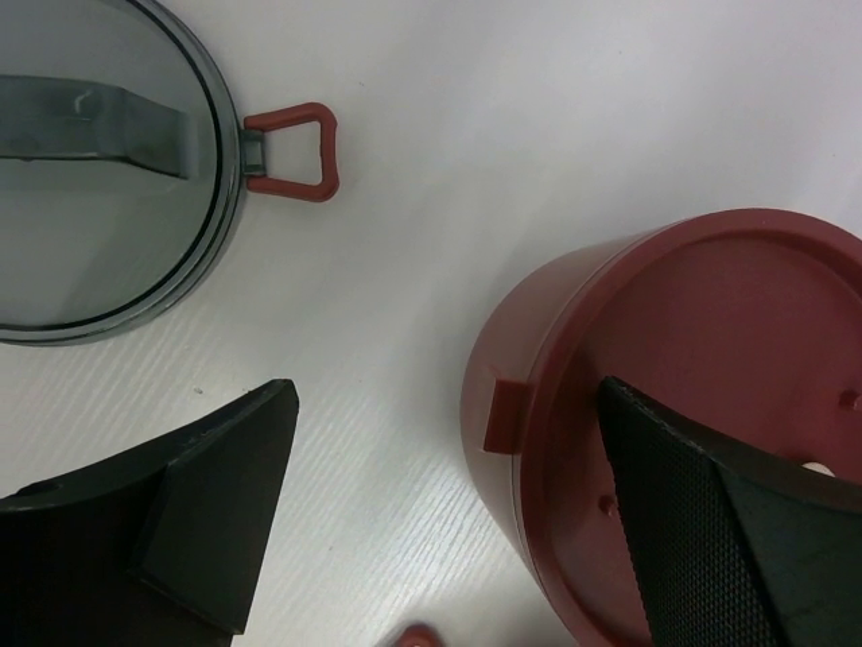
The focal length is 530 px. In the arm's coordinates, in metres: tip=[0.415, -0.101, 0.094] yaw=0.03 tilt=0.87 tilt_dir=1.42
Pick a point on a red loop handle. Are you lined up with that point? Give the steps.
Red loop handle: at (290, 148)
Spot straight below the gripper: (404, 365)
Error right in the picture ≈ -0.046 m
Error up in the picture ≈ 0.090 m
Picture right, in the arm's axes = (cos(yaw), sin(yaw)) = (cos(0.03), sin(0.03)) = (1.000, 0.030)
Picture up, in the arm's axes = (-sin(yaw), cos(yaw)) = (-0.030, 1.000)
Move = error right × picture right + error up × picture up = -0.046 × (1.000, 0.030) + 0.090 × (-0.030, 1.000) = (-0.049, 0.089) m
Goal = tip + move = (0.415, -0.101) + (-0.049, 0.089) = (0.366, -0.012) m
Distance to move = √((-0.049)² + 0.089²) = 0.102 m
Lined up (within 0.02 m)? 0.102 ≥ 0.02, so no
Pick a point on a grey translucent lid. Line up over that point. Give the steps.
Grey translucent lid: at (94, 175)
Spot straight below the gripper: (404, 365)
Error right in the picture ≈ -0.116 m
Error up in the picture ≈ 0.075 m
Picture right, in the arm's axes = (cos(yaw), sin(yaw)) = (cos(0.03), sin(0.03)) = (1.000, 0.030)
Picture up, in the arm's axes = (-sin(yaw), cos(yaw)) = (-0.030, 1.000)
Move = error right × picture right + error up × picture up = -0.116 × (1.000, 0.030) + 0.075 × (-0.030, 1.000) = (-0.118, 0.072) m
Goal = tip + move = (0.415, -0.101) + (-0.118, 0.072) = (0.297, -0.029) m
Distance to move = √((-0.118)² + 0.072²) = 0.138 m
Lined up before moving (within 0.02 m)? 0.138 ≥ 0.02, so no
